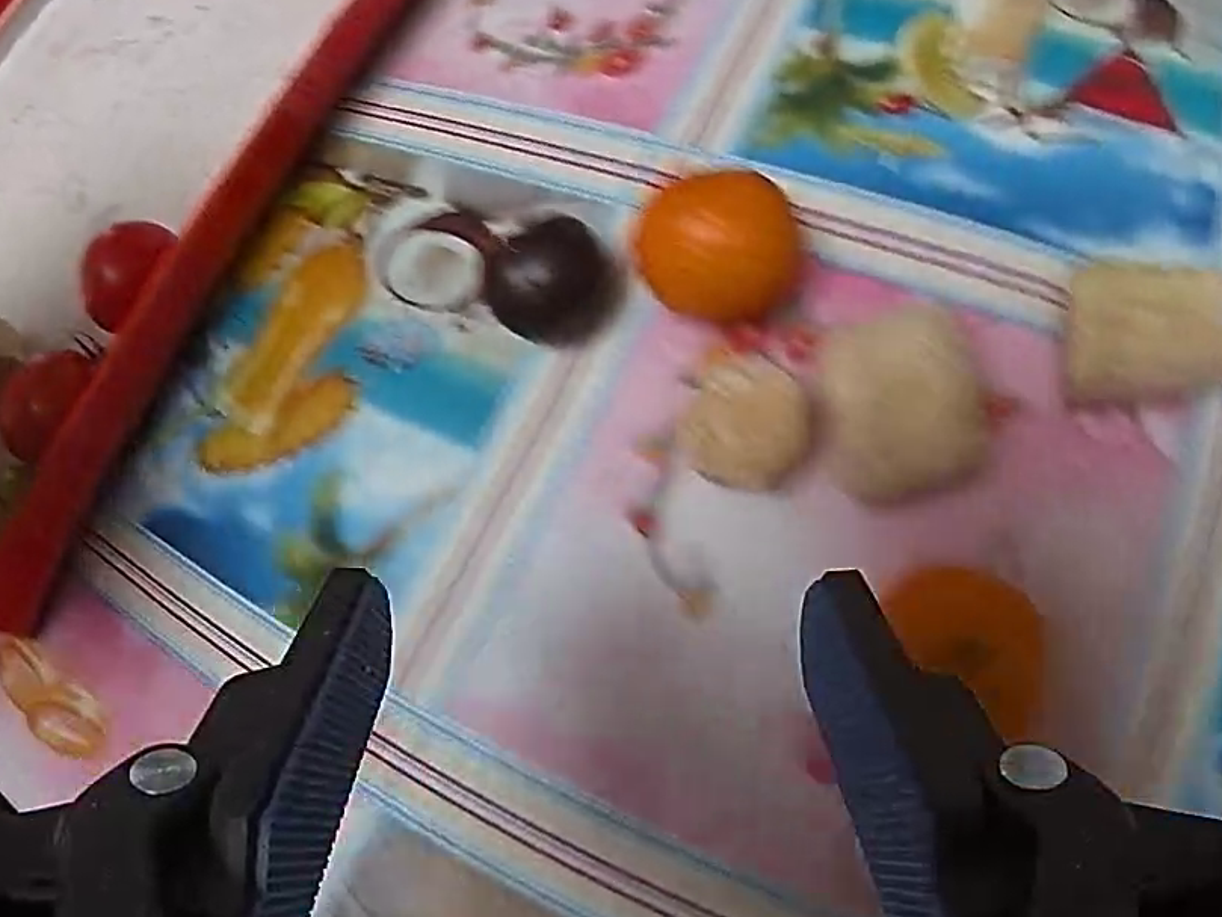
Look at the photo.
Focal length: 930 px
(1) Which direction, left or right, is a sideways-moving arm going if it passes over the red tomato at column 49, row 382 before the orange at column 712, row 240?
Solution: right
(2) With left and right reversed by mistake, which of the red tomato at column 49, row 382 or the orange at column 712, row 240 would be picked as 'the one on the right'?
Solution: the red tomato
